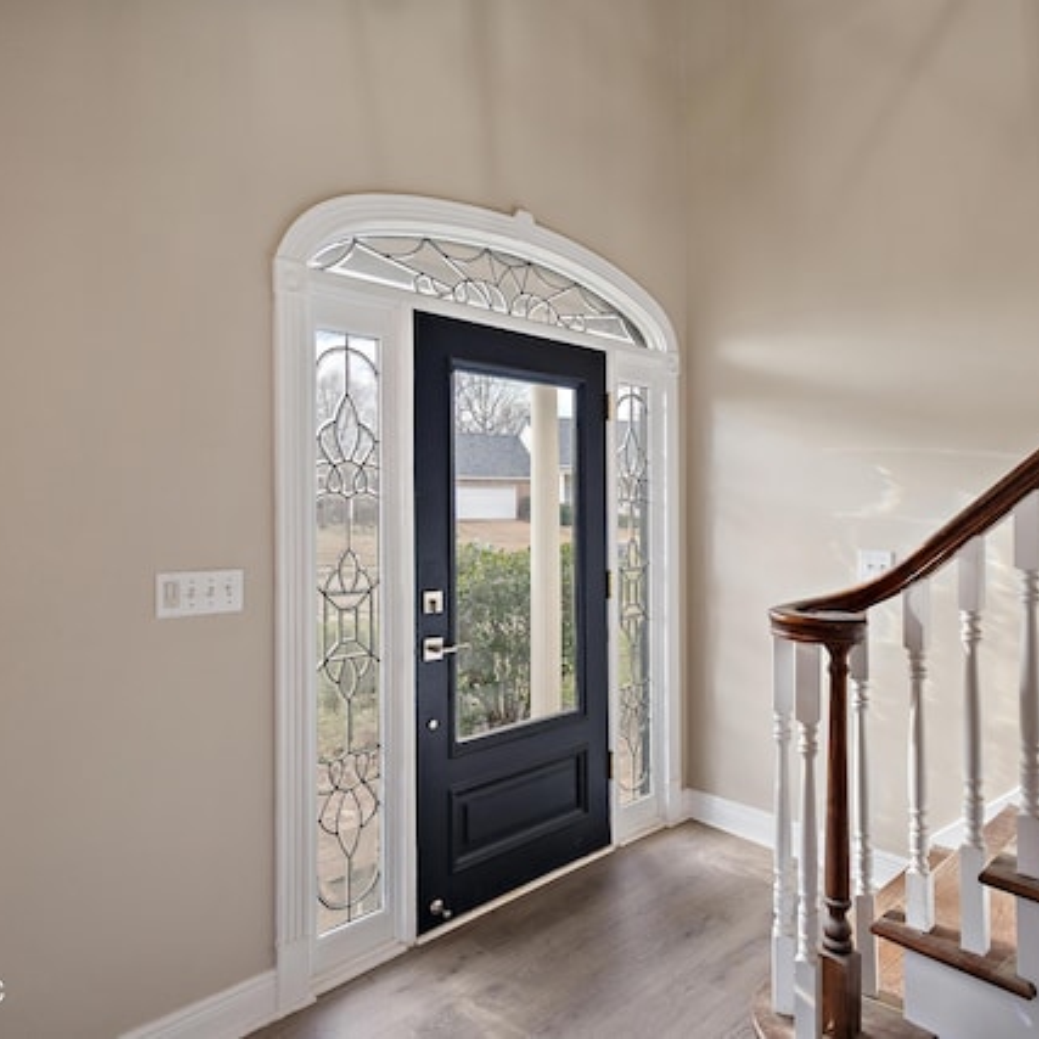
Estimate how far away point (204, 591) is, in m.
2.113
